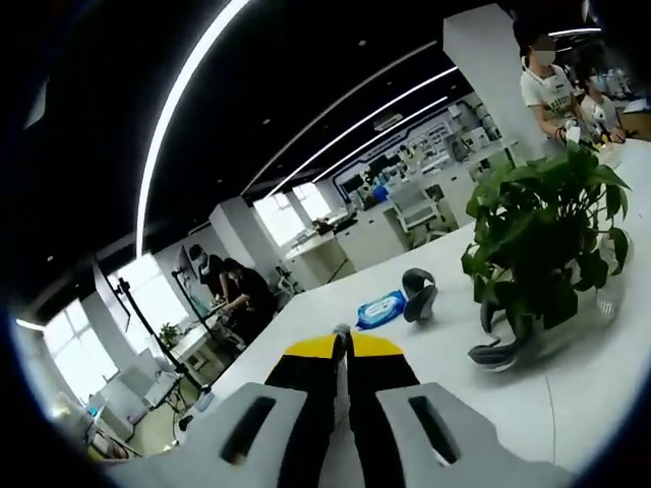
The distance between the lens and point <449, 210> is 254.2 cm.
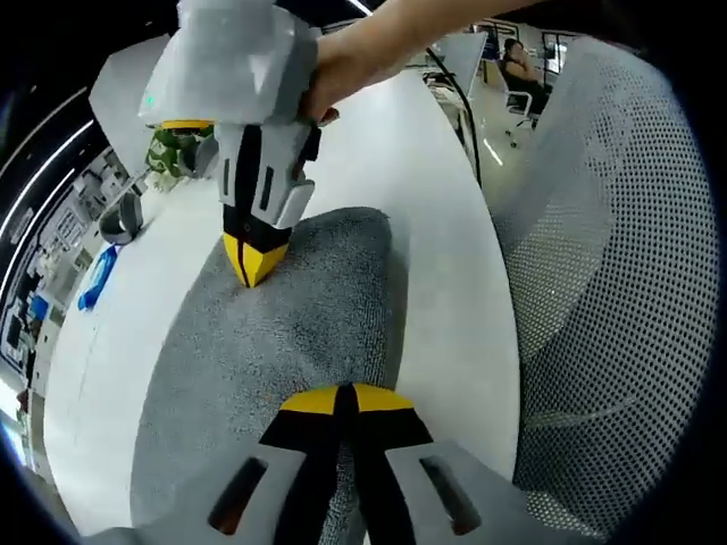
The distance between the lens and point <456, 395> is 11.0 cm.
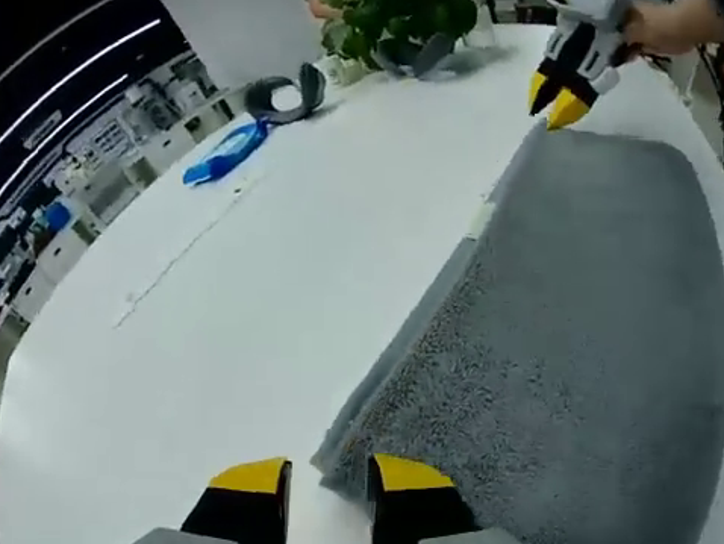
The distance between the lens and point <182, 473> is 14.3 cm.
